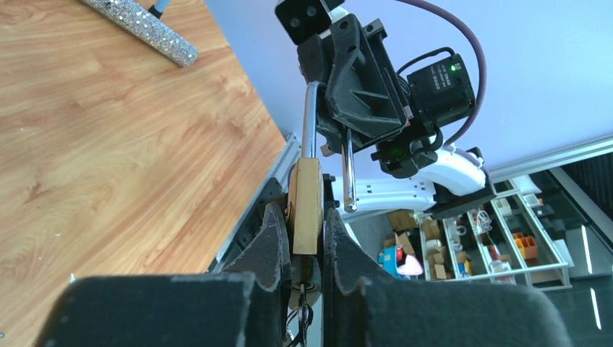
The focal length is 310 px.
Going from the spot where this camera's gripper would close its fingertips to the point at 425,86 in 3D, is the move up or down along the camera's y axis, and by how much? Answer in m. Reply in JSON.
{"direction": "up", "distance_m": 0.104}

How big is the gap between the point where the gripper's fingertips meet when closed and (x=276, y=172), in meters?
0.559

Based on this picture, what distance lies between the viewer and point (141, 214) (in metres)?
0.378

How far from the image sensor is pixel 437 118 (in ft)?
1.032

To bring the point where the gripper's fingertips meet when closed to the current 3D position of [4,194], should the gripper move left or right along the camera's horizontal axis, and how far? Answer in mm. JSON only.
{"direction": "left", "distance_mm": 267}

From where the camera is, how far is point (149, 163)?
0.411m

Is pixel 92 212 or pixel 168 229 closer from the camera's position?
pixel 92 212

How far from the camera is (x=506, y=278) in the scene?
12.925ft

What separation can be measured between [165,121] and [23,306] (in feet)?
0.910

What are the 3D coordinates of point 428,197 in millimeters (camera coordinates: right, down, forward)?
(205, 38, 550)

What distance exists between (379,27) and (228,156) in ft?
1.266

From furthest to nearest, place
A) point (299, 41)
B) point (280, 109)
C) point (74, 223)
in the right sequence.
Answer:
point (280, 109), point (74, 223), point (299, 41)

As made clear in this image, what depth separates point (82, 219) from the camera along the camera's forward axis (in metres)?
0.318

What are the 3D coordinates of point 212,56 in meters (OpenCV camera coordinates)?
(-0.197, -0.238, 0.618)

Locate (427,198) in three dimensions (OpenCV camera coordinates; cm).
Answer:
(20.3, 3.9, 55.0)

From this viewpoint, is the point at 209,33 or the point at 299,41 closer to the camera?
the point at 299,41

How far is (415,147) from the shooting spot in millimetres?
366

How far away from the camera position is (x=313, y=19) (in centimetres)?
27.7

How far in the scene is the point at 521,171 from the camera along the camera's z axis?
2.503 ft

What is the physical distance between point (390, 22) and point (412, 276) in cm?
369.1

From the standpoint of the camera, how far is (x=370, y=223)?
4.100m

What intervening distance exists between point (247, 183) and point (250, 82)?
10.57 inches

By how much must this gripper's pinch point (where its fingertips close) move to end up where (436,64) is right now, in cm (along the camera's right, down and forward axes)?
(12.1, -12.5, 15.0)

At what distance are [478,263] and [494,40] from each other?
432.0 cm

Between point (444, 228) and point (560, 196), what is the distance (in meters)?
1.591

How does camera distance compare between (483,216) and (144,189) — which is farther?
(483,216)

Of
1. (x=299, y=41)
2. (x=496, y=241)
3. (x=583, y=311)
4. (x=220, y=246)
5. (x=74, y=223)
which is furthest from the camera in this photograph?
(x=496, y=241)
